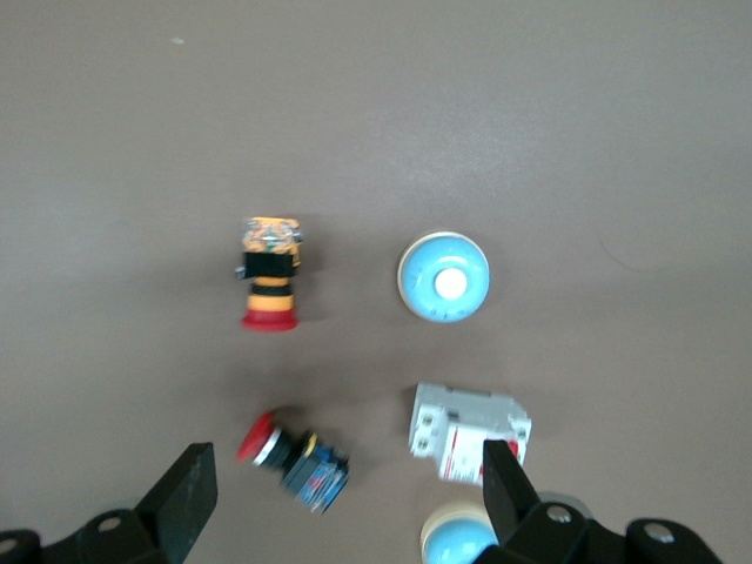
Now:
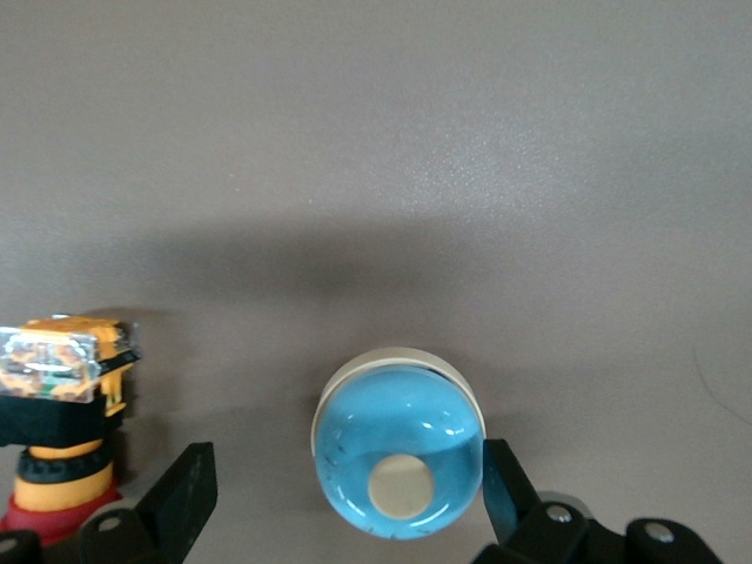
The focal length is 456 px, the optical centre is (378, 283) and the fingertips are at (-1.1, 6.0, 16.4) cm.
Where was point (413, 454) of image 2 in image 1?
[456, 268]
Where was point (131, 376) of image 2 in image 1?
[297, 250]
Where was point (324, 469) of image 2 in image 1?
[411, 283]
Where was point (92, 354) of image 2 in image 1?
[291, 230]
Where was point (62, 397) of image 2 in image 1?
[277, 252]
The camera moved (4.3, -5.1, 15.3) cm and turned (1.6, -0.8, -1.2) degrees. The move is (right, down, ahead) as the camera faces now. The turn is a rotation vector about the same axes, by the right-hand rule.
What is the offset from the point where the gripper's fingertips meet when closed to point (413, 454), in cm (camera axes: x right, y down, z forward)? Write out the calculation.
In image 1: (456, 268)
Lens distortion: small
Corrected for the turn = (456, 268) rotated by (-1.6, 0.8, 1.2) degrees = (463, 282)
Shift in y = 282 − 454 = -172 px
Pixels from centre = 282 − 283 = -1 px
Depth = (focal length × move down − pixels from centre × move ahead) ÷ shift = (456 × (-5.1) − (-1) × 15.3) ÷ (-172) = (-2325.6 − (-15.3)) ÷ (-172) = -2310.3 ÷ (-172) = 13.4 cm
Right of the camera = (x − centre x) × depth ÷ focal length = (413 − 378) × 13.4 ÷ 456 = 1.0 cm
Down from the camera = (y − centre y) × depth ÷ focal length = (454 − 283) × 13.4 ÷ 456 = 5.0 cm
From the fingertips = (right, down, depth) − fingertips = (1.0, 5.0, 13.4) − (-1.1, 6.0, 16.4) = (2.1, -1.0, -3.0) cm
Between the fingers? maybe
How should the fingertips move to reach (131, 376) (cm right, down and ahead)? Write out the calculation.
In image 1: (297, 250)
Lens distortion: small
Corrected for the turn = (297, 250) rotated by (-1.6, 0.8, 1.2) degrees = (304, 261)
Shift in x = 304 − 131 = 173 px
Pixels from centre = 304 − 378 = -74 px
Depth = (focal length × move right − pixels from centre × move ahead) ÷ shift = (456 × 4.3 − (-74) × 15.3) ÷ 173 = (1960.8 − (-1132.2)) ÷ 173 = 3093 ÷ 173 = 17.9 cm
Right of the camera = (x − centre x) × depth ÷ focal length = (131 − 378) × 17.9 ÷ 456 = -9.7 cm
Down from the camera = (y − centre y) × depth ÷ focal length = (376 − 283) × 17.9 ÷ 456 = 3.7 cm
From the fingertips = (right, down, depth) − fingertips = (-9.7, 3.7, 17.9) − (-1.1, 6.0, 16.4) = (-8.6, -2.3, 1.5) cm
Between the fingers? no
